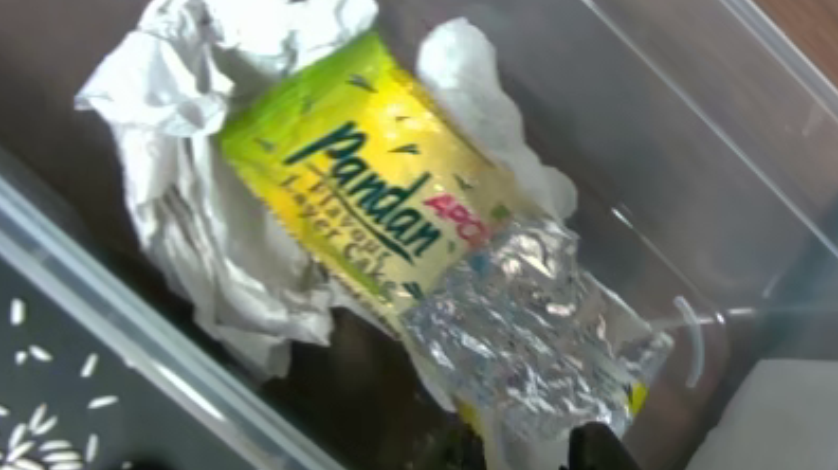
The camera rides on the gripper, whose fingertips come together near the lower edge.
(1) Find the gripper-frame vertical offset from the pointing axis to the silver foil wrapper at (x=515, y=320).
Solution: 0.028 m down
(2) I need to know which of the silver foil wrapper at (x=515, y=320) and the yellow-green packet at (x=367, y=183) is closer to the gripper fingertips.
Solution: silver foil wrapper
